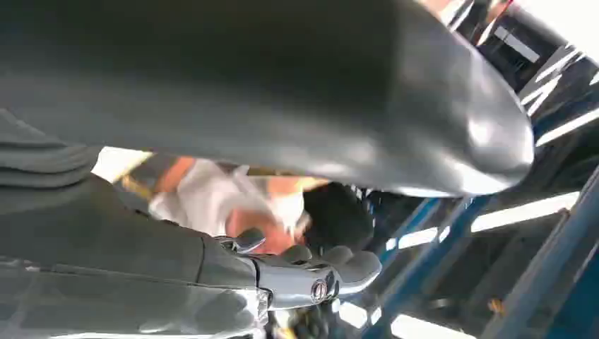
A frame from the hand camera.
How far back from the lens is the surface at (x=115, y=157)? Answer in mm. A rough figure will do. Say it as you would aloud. Five hundred ninety-four millimetres
